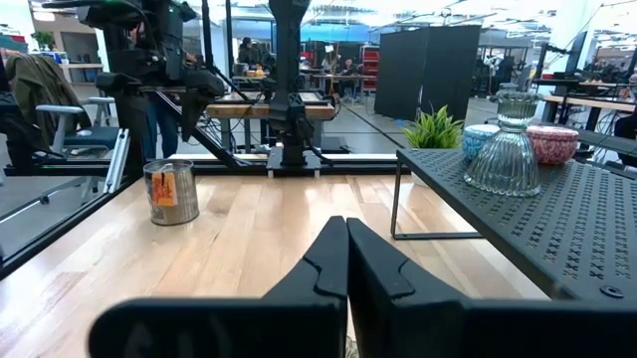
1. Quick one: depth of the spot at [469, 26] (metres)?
3.963 metres
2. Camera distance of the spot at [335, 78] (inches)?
174.8 inches
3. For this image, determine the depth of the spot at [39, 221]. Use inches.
20.4 inches
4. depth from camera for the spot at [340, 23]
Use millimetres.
4312 millimetres
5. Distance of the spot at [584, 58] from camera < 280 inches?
yes
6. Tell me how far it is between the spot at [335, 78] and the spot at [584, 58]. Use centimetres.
282.6 centimetres
